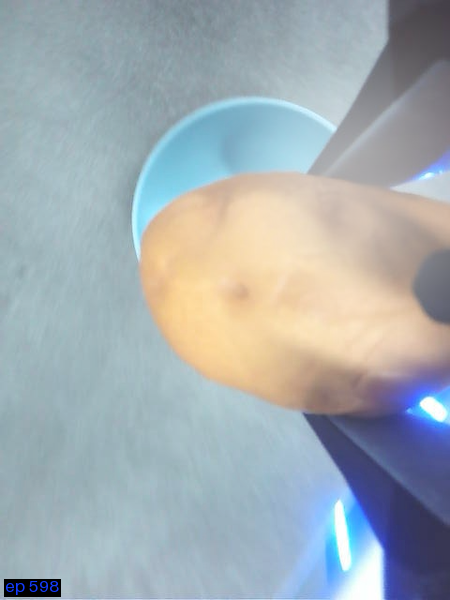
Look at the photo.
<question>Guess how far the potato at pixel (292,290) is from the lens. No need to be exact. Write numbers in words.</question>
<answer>eighty millimetres</answer>
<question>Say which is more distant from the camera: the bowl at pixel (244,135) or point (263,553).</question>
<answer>point (263,553)</answer>
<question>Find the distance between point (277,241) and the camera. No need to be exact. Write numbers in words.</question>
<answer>eighty-three millimetres</answer>
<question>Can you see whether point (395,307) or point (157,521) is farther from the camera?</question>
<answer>point (157,521)</answer>
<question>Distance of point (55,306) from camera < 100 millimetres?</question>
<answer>nope</answer>
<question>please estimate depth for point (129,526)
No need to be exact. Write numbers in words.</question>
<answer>two hundred ninety-one millimetres</answer>
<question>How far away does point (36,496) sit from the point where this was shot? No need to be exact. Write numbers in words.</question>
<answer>two hundred ninety-seven millimetres</answer>
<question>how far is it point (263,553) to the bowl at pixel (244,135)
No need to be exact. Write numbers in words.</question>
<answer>two hundred sixty-four millimetres</answer>
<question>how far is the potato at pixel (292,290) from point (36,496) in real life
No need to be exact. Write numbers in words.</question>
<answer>two hundred ninety-seven millimetres</answer>
